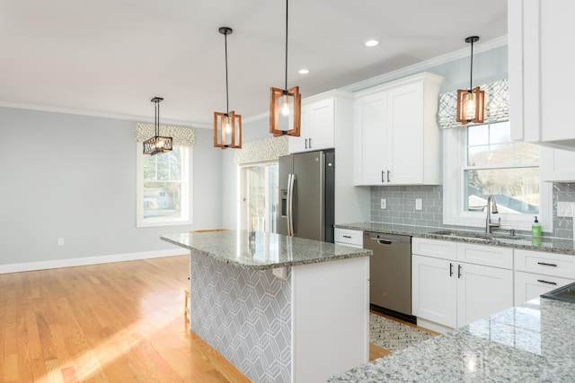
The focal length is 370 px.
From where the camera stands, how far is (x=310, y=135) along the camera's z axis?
179 inches

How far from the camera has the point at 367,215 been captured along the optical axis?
4496 mm

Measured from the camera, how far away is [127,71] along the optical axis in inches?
166

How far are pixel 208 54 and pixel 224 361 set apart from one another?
282 centimetres

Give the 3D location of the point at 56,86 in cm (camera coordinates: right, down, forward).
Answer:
(-297, -135, 482)

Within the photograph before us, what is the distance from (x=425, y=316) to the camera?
11.1ft

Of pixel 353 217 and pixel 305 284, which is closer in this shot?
pixel 305 284

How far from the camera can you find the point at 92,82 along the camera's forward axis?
15.3ft

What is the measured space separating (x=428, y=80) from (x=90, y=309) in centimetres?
422

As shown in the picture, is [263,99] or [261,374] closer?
[261,374]

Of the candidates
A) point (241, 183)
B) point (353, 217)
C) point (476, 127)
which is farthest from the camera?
point (241, 183)

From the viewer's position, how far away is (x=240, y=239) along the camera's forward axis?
2969 millimetres

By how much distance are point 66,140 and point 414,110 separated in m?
5.44

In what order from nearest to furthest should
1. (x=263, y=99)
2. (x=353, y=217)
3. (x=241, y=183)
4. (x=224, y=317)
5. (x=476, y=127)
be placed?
(x=224, y=317)
(x=476, y=127)
(x=353, y=217)
(x=263, y=99)
(x=241, y=183)

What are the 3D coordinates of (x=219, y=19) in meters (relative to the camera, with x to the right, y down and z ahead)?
(-0.54, -1.38, 3.00)

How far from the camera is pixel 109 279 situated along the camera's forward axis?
209 inches

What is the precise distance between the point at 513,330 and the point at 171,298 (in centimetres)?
401

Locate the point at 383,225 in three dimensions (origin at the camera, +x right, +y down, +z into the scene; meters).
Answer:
(1.05, 0.38, 4.12)

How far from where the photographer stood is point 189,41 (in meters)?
3.43

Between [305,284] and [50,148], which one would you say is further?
[50,148]

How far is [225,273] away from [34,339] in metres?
1.82

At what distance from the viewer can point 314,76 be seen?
4461 mm

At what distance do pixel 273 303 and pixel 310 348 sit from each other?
0.34 m
